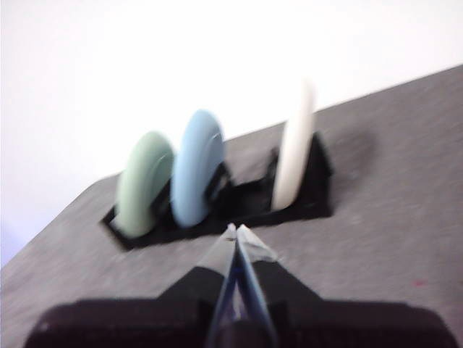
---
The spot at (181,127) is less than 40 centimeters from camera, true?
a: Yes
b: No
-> b
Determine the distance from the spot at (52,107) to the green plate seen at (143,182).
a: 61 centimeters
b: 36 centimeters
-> a
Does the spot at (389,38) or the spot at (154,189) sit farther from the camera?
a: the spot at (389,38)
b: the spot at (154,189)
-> a
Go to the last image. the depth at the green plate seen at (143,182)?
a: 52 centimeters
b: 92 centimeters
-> a
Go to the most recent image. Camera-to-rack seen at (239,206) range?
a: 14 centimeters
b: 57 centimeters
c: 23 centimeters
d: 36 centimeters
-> b
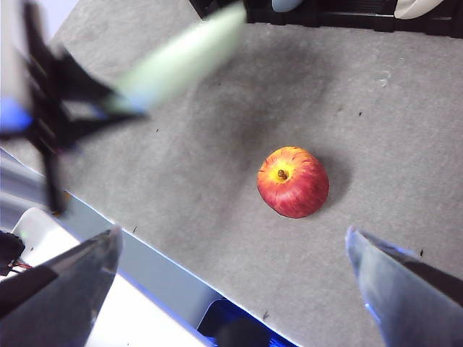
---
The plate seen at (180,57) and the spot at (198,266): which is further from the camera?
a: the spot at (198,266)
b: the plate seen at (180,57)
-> a
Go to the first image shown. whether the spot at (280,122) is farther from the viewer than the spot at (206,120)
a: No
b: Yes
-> b
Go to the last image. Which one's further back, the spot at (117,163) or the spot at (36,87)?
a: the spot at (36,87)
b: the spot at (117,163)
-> b
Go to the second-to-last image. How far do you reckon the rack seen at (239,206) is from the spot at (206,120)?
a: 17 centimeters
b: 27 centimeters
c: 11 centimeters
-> a
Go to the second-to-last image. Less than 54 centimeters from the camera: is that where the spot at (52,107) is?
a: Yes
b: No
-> b
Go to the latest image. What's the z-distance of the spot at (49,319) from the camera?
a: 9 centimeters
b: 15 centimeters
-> a
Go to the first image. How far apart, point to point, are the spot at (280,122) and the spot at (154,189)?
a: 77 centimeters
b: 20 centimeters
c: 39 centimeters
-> c
